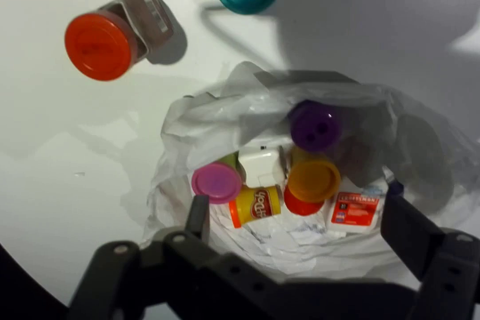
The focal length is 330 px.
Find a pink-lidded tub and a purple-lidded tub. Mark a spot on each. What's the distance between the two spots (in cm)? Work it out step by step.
Pink-lidded tub: at (217, 182), depth ~ 33.0 cm
Purple-lidded tub: at (314, 128), depth ~ 28.4 cm
Offset in the image plane ~ 10.1 cm
Depth offset = 33.0 - 28.4 = 4.6 cm
Total distance = sqrt(offset in the image plane**2 + depth offset**2) = sqrt(10.1**2 + 4.6**2) = 11.1 cm
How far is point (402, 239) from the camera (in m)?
0.141
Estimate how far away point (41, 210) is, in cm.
44.6
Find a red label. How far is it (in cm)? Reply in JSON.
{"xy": [355, 210], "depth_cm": 35.9}
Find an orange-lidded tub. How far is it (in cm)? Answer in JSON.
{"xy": [314, 179], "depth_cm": 32.3}
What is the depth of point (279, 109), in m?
0.284
